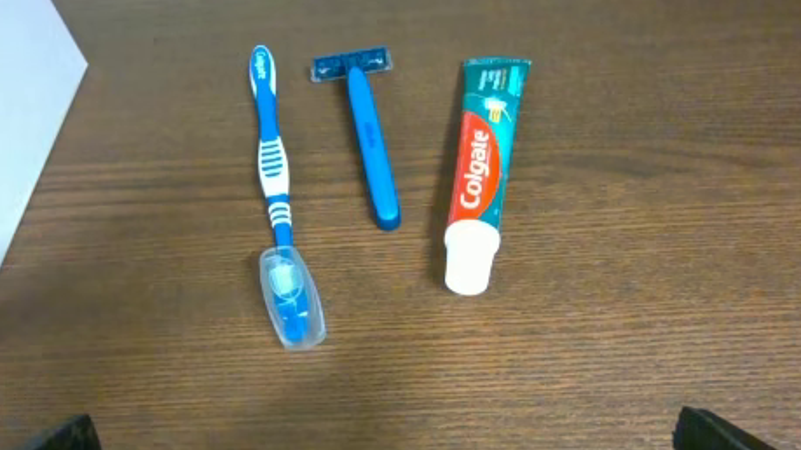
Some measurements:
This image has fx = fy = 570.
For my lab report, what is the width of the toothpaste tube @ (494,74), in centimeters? ~2.1 cm.
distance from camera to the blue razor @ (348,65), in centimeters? ~30.1 cm.
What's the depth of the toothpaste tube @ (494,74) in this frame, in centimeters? ~28.3 cm.
